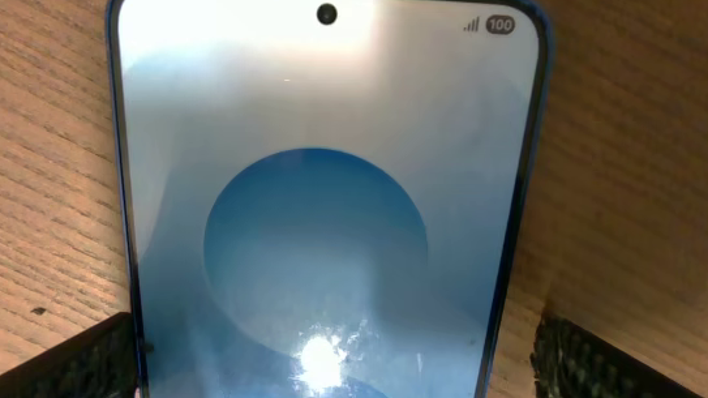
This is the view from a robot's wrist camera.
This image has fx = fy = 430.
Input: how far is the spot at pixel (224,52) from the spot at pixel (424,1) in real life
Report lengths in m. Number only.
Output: 0.036
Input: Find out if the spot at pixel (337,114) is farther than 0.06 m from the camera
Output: yep
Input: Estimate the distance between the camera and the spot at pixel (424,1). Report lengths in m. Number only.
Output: 0.073
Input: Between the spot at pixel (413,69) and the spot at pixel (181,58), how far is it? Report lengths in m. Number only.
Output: 0.042
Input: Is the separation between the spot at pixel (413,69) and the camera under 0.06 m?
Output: nope
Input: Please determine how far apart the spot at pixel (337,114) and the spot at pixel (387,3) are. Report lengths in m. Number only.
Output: 0.021
